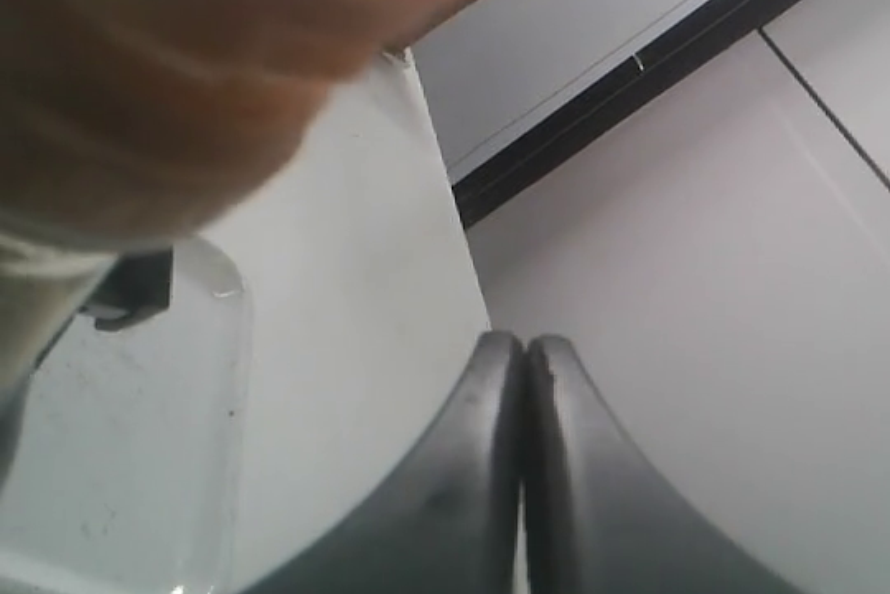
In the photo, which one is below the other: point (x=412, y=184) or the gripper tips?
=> the gripper tips
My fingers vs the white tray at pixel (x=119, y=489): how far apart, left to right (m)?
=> left 0.146 metres
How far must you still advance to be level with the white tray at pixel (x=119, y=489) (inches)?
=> 5.6 inches
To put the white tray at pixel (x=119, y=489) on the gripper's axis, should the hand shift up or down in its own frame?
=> down
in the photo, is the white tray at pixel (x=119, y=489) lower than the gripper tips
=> yes
